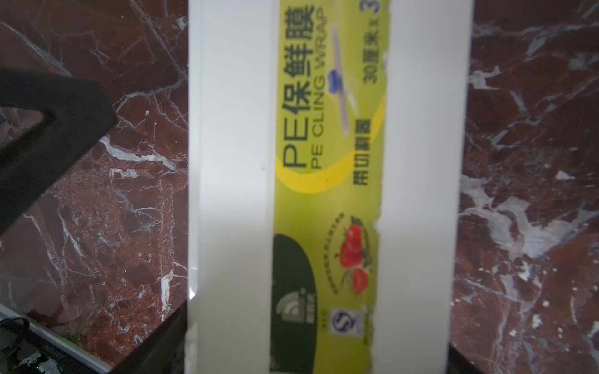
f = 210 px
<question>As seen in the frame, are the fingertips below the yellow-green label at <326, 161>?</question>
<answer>yes</answer>
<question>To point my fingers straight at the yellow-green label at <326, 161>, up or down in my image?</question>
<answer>up</answer>
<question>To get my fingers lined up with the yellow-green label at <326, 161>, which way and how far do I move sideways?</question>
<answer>0.5cm right</answer>
